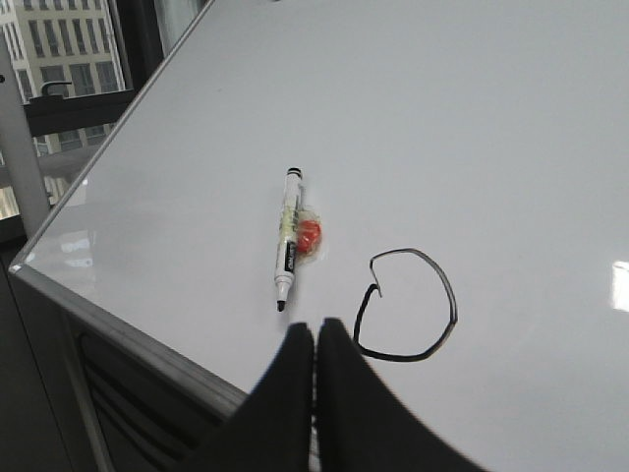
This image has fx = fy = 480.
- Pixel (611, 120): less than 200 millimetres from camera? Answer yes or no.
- no
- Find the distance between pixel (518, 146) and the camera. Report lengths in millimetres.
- about 347 millimetres
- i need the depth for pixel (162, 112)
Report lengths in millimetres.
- about 651 millimetres
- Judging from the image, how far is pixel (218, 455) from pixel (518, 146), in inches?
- about 13.2 inches
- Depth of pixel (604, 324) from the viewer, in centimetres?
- about 26.3 centimetres
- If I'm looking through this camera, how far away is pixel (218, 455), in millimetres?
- about 64 millimetres
